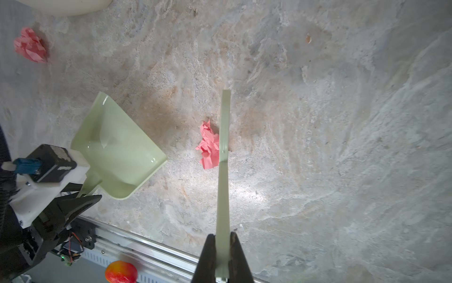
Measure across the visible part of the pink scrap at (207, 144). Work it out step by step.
Real size ≈ 8.0 cm
Edge pixels: (207, 122), (207, 168)
Apparent size = 168 - 122 = 46 px
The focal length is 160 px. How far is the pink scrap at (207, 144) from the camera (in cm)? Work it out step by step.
Depth = focal length · real size / apparent size = 160 · 8.0 / 46 = 27.8 cm
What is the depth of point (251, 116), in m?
0.263
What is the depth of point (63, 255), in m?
0.438
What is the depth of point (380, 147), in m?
0.225
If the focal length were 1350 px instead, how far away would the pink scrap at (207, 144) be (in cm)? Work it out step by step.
Depth = focal length · real size / apparent size = 1350 · 8.0 / 46 = 234.8 cm
